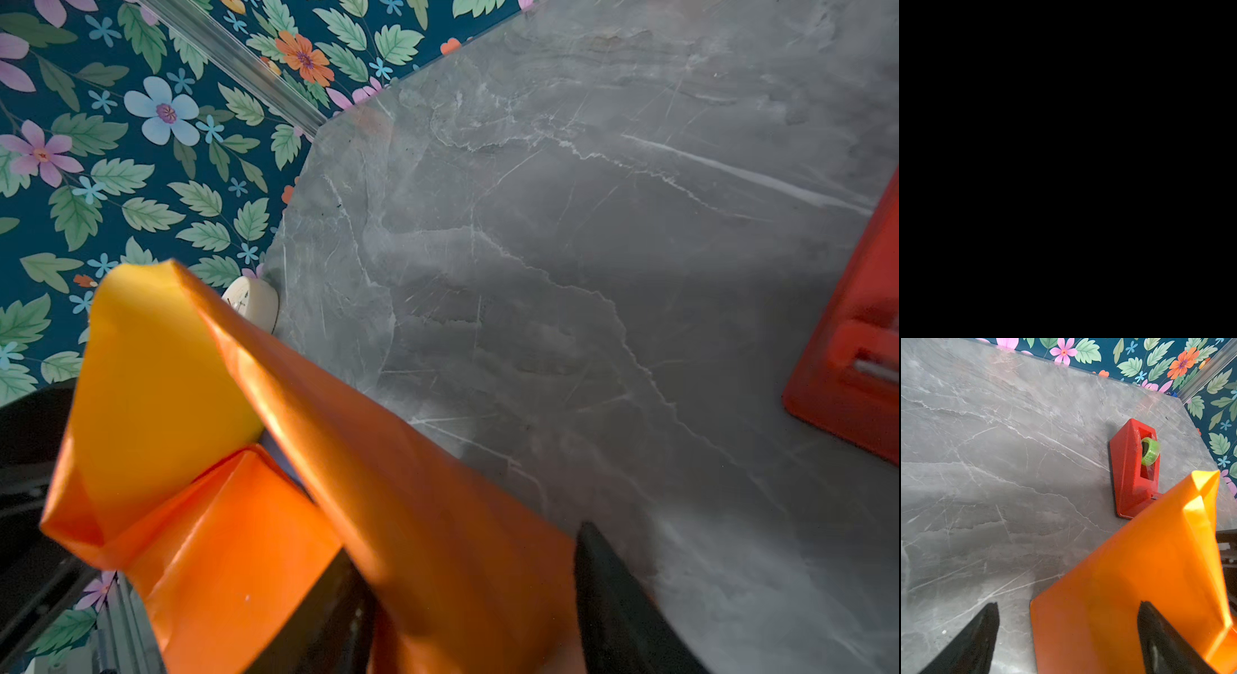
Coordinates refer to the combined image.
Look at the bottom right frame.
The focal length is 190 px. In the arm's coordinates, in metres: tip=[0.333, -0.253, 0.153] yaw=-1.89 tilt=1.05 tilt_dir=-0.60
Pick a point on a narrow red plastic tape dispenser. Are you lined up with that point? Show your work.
Narrow red plastic tape dispenser: at (1129, 472)
Spot straight below the gripper: (1015, 615)
Error right in the picture: about 0.143 m
Error up in the picture: about 0.192 m
Picture right, in the arm's axes = (cos(yaw), sin(yaw)) = (cos(-1.89), sin(-1.89)) = (-0.314, -0.949)
Picture up, in the arm's axes = (-sin(yaw), cos(yaw)) = (0.949, -0.314)
Move = error right * picture right + error up * picture up = 0.143 * (-0.314, -0.949) + 0.192 * (0.949, -0.314) = (0.137, -0.196) m
New position = tip + move = (0.333, -0.253) + (0.137, -0.196) = (0.470, -0.449) m
Length of the move = sqrt(0.137^2 + (-0.196)^2) = 0.239 m
Lined up (within 0.02 m)? 0.239 >= 0.02, so no
